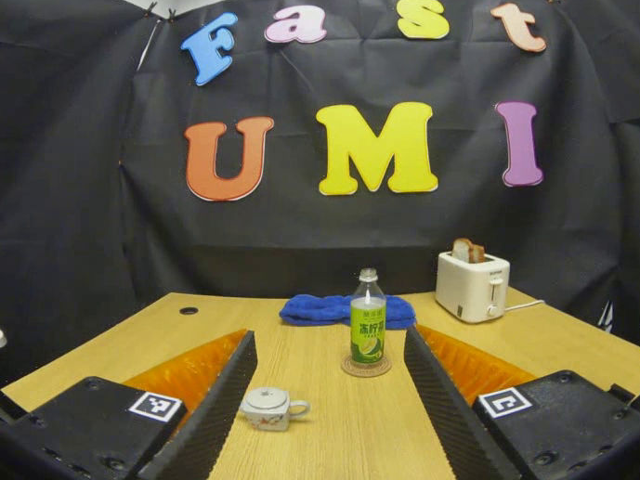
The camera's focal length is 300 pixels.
Range to the round coaster at (366,369)? Report lengths in cm. Return JSON.

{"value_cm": 46.6}

Is it the white toaster at (473,286) or the small white teapot at (271,408) that's farther from the camera? Return JSON.

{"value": "white toaster"}

quick q: the spot at (269,378) under 60 cm from the cam? Return JSON.

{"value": true}

What is the depth value of the blue towel at (332,309)? Report lengths in cm. Return JSON.

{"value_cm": 68.8}

what is distance of the spot at (546,109) to the camera
Report lengths in cm. Return JSON.

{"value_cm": 62.8}

What's the depth to the spot at (333,77)? Report lengths in cm. Return JSON.

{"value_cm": 77.1}

So which is further, the spot at (82,193) or the spot at (310,342)? Return JSON.

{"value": "spot at (82,193)"}

